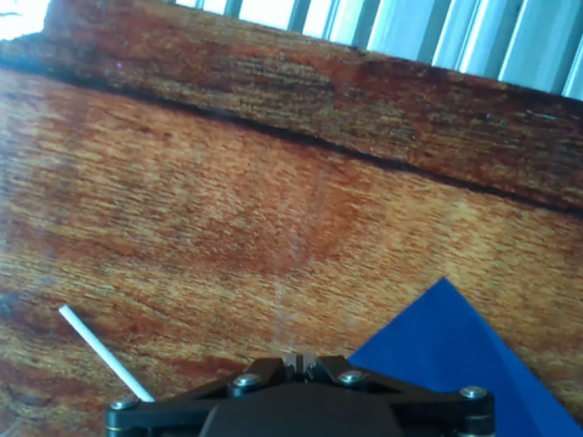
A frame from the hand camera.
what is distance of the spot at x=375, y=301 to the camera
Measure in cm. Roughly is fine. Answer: Close to 35 centimetres.
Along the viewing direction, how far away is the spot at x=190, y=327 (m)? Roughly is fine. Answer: Estimated at 0.37 metres.
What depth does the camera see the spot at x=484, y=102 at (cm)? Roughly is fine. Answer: 32 centimetres from the camera.
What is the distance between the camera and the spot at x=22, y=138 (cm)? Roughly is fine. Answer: About 36 centimetres from the camera.
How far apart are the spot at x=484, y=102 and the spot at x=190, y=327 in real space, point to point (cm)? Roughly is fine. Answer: Roughly 23 centimetres in a straight line.
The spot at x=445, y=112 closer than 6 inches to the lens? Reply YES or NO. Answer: NO
